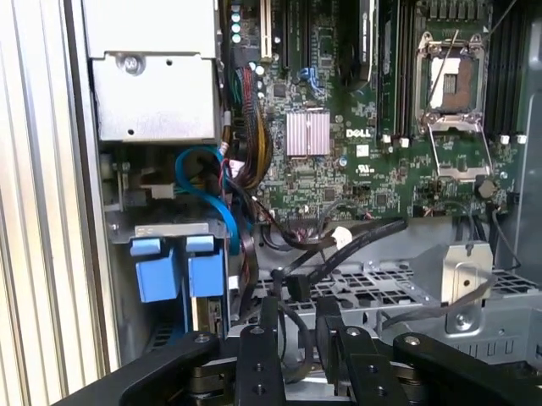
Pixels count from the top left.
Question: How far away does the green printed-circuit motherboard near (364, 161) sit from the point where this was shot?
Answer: 35.1 cm.

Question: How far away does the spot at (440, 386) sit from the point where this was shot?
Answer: 9.7 cm.

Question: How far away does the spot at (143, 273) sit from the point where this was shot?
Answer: 20.4 cm.

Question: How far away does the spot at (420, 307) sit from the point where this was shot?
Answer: 29.5 cm.

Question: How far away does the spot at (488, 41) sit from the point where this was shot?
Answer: 34.6 cm.

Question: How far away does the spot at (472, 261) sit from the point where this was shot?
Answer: 29.6 cm.

